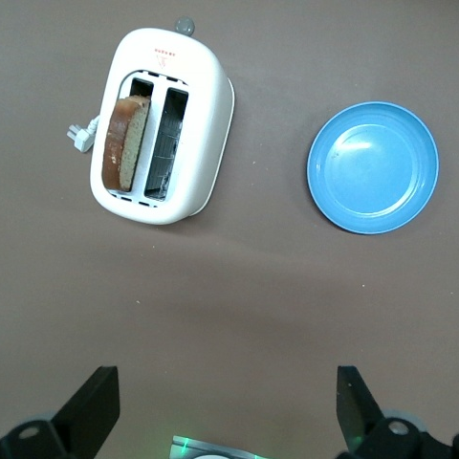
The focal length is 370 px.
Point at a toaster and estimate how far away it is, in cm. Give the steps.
Location: (163, 66)
Endpoints: (138, 221), (185, 36)
Size in the image = sqrt((185 - 138)^2 + (221 - 36)^2) = 191 px
Real size ≈ 21.6 cm
Distance from the camera = focal length * real size / size in the image = 370 * 21.6 / 191 = 41.8 cm
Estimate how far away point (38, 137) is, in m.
0.59
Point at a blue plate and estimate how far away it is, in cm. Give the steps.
Location: (374, 158)
Endpoints: (325, 215), (420, 120)
Size in the image = sqrt((420 - 325)^2 + (215 - 120)^2) = 134 px
Real size ≈ 19.7 cm
Distance from the camera = focal length * real size / size in the image = 370 * 19.7 / 134 = 54.4 cm
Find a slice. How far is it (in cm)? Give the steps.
Location: (127, 123)
Endpoints: (112, 189), (133, 96)
Size in the image = sqrt((133 - 112)^2 + (189 - 96)^2) = 95 px
Real size ≈ 10.2 cm
Distance from the camera = focal length * real size / size in the image = 370 * 10.2 / 95 = 39.7 cm
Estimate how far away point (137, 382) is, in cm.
65.7
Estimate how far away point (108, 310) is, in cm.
63.5
